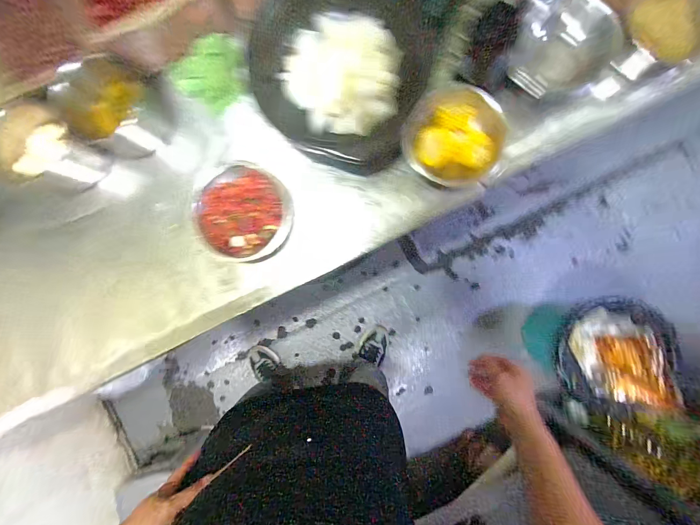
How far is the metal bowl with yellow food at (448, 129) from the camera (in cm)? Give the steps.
Endpoints: (402, 135), (506, 135)
Real size ≈ 17.7 cm
Size in pixels = 506 - 402 = 104 px
Focal length ≈ 310 px
Distance from the camera = focal length * real size / size in pixels = 310 * 17.7 / 104 = 52.8 cm
